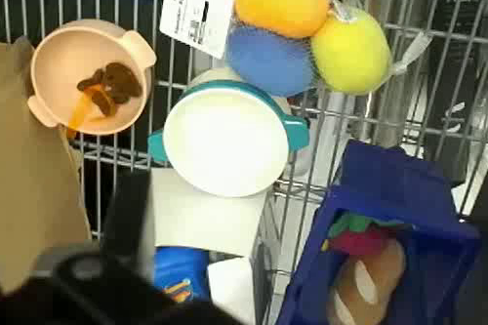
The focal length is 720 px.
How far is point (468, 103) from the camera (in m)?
0.932
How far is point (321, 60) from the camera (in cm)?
63.0
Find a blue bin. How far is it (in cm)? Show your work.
Pixel: (391, 188)
Endpoints: (309, 235), (454, 301)
Apparent size = √((454 - 309)² + (301 - 235)²) = 159 px
Physical size ≈ 13.5 cm
Distance from the camera = focal length · physical size / apparent size = 720 · 13.5 / 159 = 61.1 cm
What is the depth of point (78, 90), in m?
0.754
